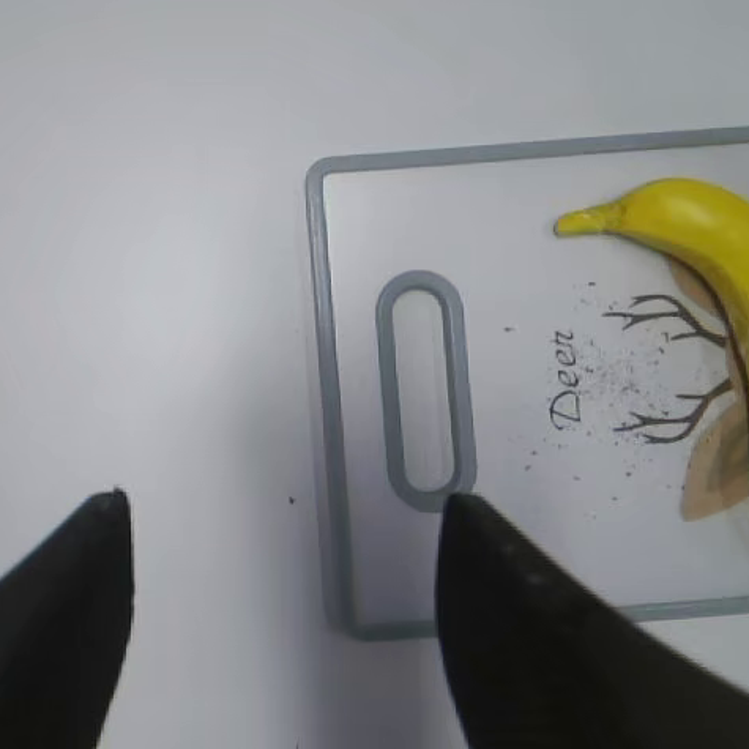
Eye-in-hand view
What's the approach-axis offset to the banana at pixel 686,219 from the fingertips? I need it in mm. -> approximately 229mm
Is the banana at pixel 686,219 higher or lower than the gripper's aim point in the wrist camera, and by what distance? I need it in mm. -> 7mm up
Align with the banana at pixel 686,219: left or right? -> right
